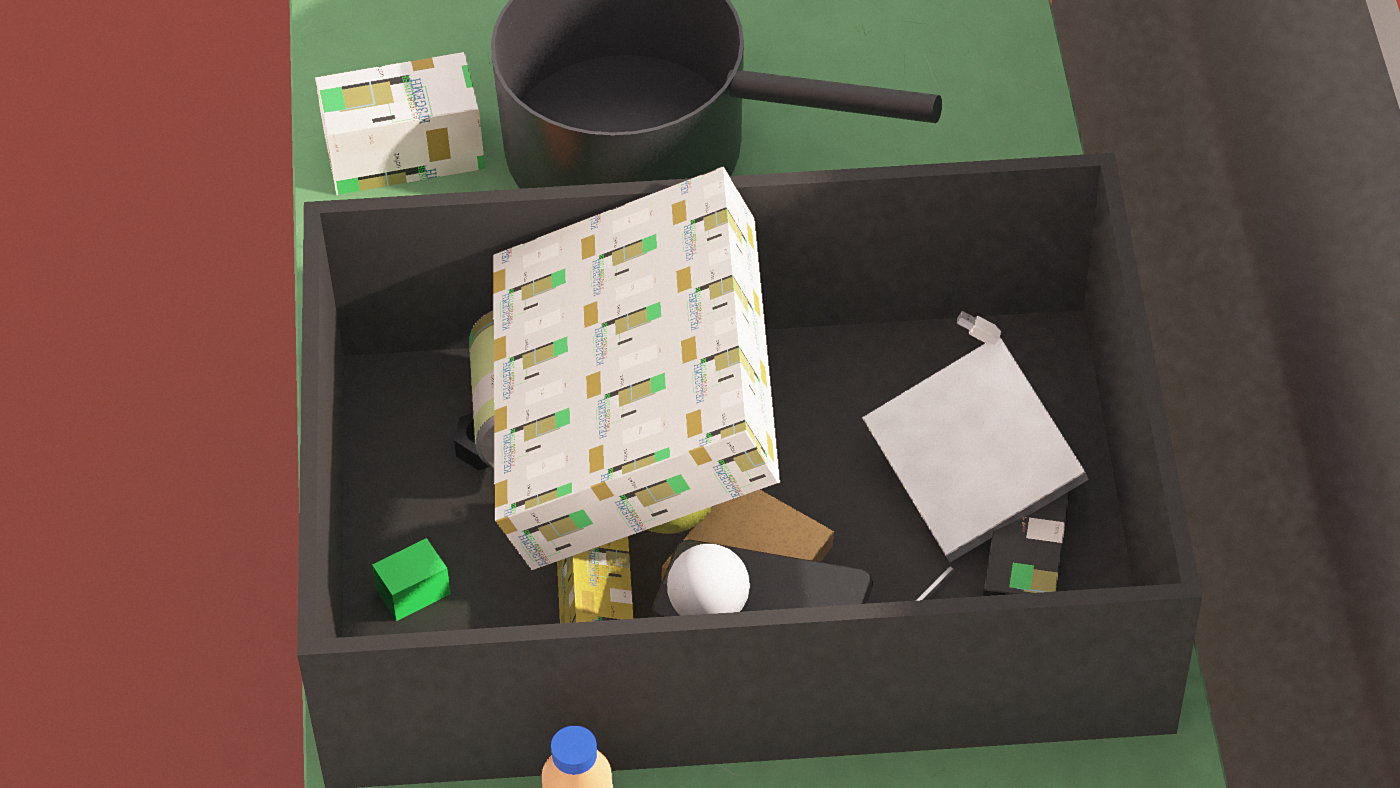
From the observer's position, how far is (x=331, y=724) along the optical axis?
85.68 inches

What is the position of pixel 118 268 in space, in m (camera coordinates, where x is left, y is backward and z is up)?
(0.646, -3.558, 0.140)

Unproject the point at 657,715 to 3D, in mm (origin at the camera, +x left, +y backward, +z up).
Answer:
(29, -2194, -220)

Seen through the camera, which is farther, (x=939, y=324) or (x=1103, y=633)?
(x=939, y=324)

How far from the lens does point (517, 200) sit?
2.35 m

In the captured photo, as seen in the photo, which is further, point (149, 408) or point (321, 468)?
point (149, 408)

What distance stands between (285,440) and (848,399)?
3.644 ft

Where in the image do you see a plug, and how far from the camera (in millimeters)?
[979,328], 2359 millimeters

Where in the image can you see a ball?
(707, 581)

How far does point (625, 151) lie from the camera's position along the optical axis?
2.48 m

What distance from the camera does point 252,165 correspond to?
3.65 meters

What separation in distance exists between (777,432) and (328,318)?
13.75 inches

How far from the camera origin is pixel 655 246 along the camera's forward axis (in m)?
2.30

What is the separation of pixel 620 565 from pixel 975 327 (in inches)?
12.48

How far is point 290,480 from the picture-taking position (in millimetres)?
3372

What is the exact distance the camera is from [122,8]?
3.81 metres

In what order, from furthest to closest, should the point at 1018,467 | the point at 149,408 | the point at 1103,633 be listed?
the point at 149,408 > the point at 1018,467 > the point at 1103,633

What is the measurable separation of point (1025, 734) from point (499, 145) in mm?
698

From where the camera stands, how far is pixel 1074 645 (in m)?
2.16
